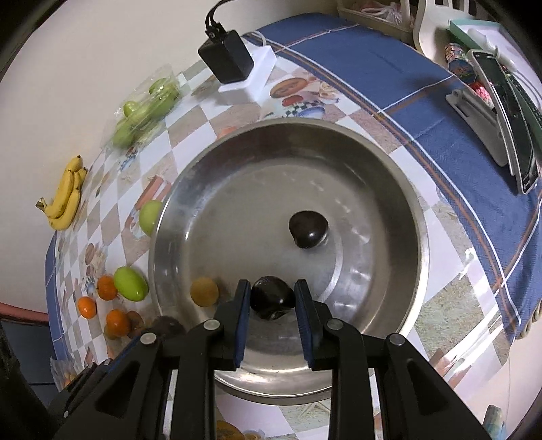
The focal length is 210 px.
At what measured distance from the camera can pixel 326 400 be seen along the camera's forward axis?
0.124 meters

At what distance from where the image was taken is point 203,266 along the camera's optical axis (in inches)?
7.50

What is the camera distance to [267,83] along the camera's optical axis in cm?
23.2

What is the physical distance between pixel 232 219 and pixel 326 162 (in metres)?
0.100

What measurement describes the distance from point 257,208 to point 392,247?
0.120 metres

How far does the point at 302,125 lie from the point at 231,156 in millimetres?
74

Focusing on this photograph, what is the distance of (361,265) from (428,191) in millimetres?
91

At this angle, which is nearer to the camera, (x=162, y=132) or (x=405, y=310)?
(x=405, y=310)

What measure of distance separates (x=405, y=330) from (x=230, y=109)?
297 mm

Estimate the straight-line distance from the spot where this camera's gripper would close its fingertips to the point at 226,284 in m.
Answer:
0.065

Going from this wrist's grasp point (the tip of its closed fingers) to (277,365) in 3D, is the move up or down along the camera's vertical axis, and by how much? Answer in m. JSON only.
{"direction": "down", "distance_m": 0.071}

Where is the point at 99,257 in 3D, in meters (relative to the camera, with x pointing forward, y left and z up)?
(0.267, 0.294, -0.042)

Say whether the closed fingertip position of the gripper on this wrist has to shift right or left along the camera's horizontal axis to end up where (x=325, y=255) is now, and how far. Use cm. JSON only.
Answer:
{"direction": "right", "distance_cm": 4.3}

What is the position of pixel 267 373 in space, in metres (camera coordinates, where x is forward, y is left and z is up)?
(0.140, 0.003, -0.114)

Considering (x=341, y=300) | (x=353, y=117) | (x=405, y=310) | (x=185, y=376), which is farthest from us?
(x=353, y=117)

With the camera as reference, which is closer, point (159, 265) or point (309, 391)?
point (309, 391)

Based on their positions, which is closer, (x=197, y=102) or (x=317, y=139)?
(x=317, y=139)

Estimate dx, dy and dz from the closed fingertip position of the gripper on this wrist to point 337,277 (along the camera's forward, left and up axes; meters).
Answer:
(0.023, -0.051, 0.002)

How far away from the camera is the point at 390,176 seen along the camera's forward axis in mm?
127

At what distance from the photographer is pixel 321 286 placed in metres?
0.154

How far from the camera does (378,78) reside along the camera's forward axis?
0.180 m

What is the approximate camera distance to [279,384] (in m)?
0.126

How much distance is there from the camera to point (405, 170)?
0.150 metres

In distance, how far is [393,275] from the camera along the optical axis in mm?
131

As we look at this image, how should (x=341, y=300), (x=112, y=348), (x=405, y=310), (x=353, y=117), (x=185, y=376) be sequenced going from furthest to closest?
(x=112, y=348)
(x=353, y=117)
(x=341, y=300)
(x=405, y=310)
(x=185, y=376)

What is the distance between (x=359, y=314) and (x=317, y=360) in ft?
0.304

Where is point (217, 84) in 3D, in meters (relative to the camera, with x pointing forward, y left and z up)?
(0.265, 0.085, 0.240)
